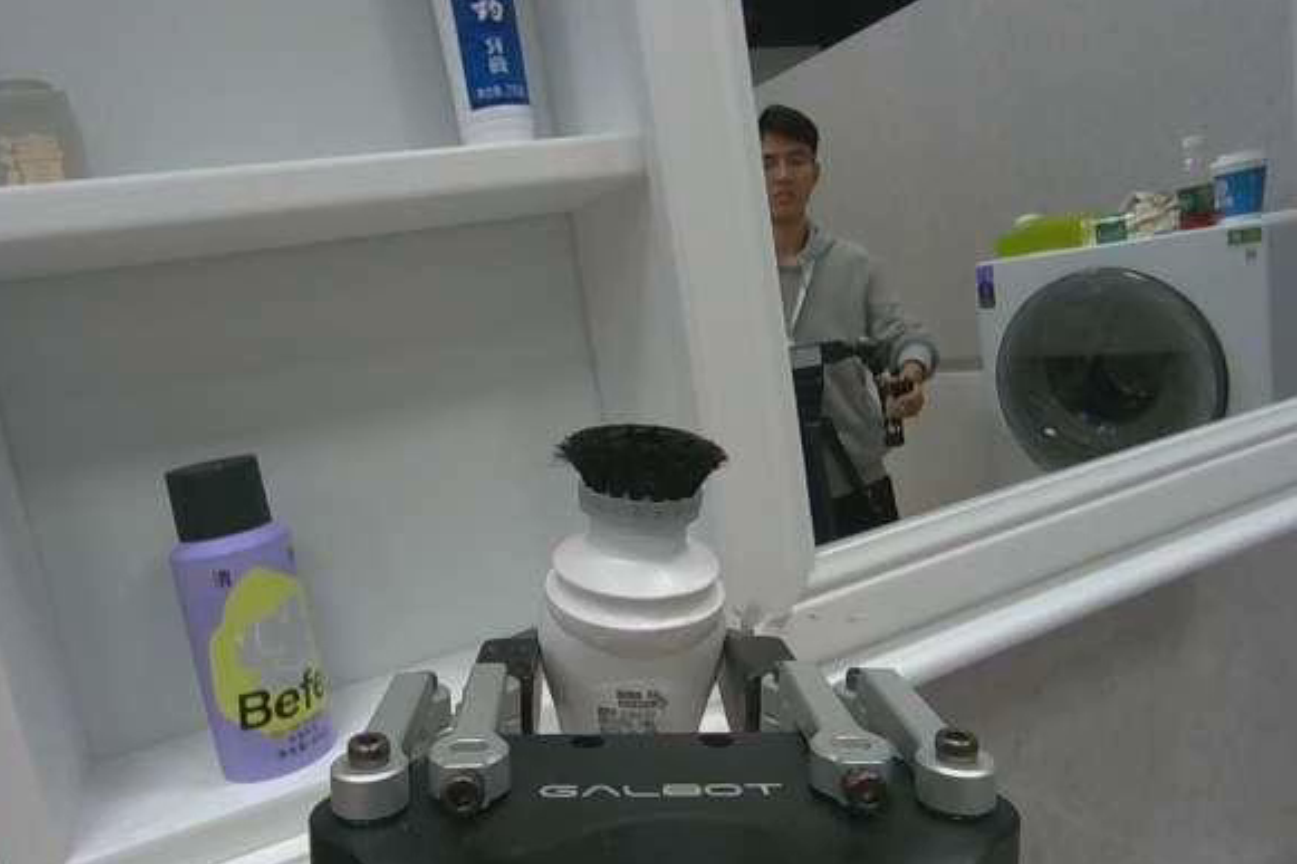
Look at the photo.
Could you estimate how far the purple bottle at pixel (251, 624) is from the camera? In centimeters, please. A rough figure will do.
Roughly 33 centimeters.
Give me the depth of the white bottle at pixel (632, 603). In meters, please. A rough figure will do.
0.18 meters.
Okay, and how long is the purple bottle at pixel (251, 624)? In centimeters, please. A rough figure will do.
12 centimeters.
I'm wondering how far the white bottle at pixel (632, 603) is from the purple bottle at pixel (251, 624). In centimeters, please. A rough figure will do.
It's about 20 centimeters.
